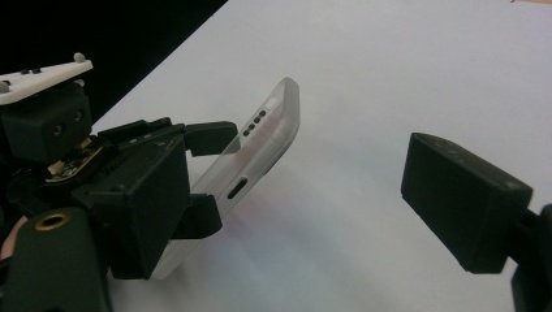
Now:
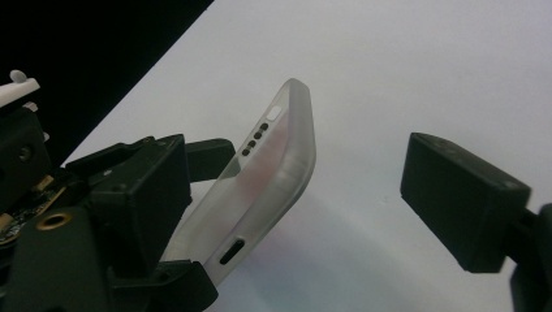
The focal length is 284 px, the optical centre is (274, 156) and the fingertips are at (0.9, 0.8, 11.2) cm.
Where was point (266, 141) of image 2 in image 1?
[263, 124]
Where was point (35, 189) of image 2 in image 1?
[78, 147]
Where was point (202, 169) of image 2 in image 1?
[209, 145]
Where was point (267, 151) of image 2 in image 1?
[263, 133]
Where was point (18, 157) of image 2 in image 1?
[74, 119]
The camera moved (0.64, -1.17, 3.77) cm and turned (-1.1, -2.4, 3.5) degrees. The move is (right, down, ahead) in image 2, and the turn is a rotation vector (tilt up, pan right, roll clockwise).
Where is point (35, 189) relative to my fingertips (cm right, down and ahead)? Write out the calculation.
In image 1: (78, 147)
Lens distortion: small
Corrected for the turn = (78, 147) rotated by (1.1, 2.4, -3.5) degrees = (95, 153)
Parallax in x = 95 - 35 = 60 px
Pixels from centre = 95 - 274 = -179 px
Depth = (focal length * move right - pixels from centre * move ahead) / parallax = (284 * 0.64 - (-179) * 3.77) / 60 = (181.76 - (-674.83)) / 60 = 856.59 / 60 = 14.3 cm
Right of the camera ≈ -12.2 cm
Down from the camera ≈ 1.7 cm
Offset = (right, down, depth) - fingertips = (-12.2, 1.7, 14.3) - (0.9, 0.8, 11.2) = (-13.1, 0.9, 3.1) cm
If I closed now, would that point be between the fingertips? no
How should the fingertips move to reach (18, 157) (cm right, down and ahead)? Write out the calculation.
In image 1: (74, 119)
Lens distortion: small
Corrected for the turn = (74, 119) rotated by (1.1, 2.4, -3.5) degrees = (89, 126)
Parallax in x = 89 - 18 = 71 px
Pixels from centre = 89 - 274 = -185 px
Depth = (focal length * move right - pixels from centre * move ahead) / parallax = (284 * 0.64 - (-185) * 3.77) / 71 = (181.76 - (-697.45)) / 71 = 879.21 / 71 = 12.4 cm
Right of the camera = (x - centre x) * depth / focal length = (18 - 274) * 12.4 / 284 = -11.2 cm
Down from the camera = (y - centre y) * depth / focal length = (157 - 156) * 12.4 / 284 = 0.0 cm
Offset = (right, down, depth) - fingertips = (-11.2, 0.0, 12.4) - (0.9, 0.8, 11.2) = (-12.1, -0.8, 1.2) cm
If I closed now, would that point be between the fingertips? no
